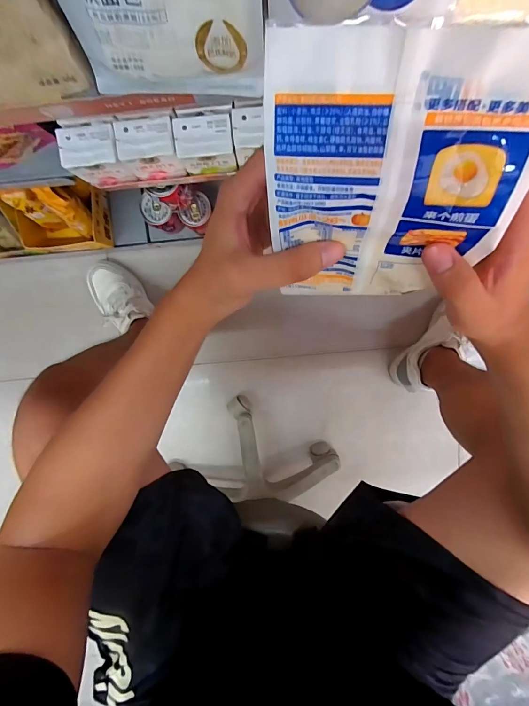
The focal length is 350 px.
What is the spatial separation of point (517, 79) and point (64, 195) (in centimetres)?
58.3

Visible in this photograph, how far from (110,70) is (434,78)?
25.5 cm

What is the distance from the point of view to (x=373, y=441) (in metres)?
0.882

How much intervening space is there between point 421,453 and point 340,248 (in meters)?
0.782

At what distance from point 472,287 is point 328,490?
0.791 metres

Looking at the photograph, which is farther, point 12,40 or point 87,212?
point 87,212

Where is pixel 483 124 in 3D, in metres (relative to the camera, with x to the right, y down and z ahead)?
(0.089, -0.093, 0.144)

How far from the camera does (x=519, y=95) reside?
13.3 centimetres

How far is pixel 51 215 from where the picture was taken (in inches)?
24.45

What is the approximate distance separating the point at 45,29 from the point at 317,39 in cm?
21.8

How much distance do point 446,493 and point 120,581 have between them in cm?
37.7

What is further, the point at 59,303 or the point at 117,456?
the point at 59,303

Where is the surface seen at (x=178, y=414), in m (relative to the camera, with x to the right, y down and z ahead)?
(-0.212, 0.152, 0.872)

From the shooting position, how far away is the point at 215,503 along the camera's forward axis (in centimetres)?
45.3

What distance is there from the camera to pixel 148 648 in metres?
0.355

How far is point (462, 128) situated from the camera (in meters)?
0.147

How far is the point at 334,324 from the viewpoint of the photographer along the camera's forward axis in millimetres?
845

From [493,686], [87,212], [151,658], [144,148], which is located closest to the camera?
[151,658]

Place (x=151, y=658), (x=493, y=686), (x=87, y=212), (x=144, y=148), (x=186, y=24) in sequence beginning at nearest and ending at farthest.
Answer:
(x=186, y=24) < (x=151, y=658) < (x=144, y=148) < (x=87, y=212) < (x=493, y=686)

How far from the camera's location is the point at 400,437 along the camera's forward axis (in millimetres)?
866

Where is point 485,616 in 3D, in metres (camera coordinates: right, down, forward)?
(0.223, 0.266, 0.357)

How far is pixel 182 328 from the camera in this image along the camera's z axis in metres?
0.261

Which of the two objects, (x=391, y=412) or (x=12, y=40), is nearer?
(x=12, y=40)
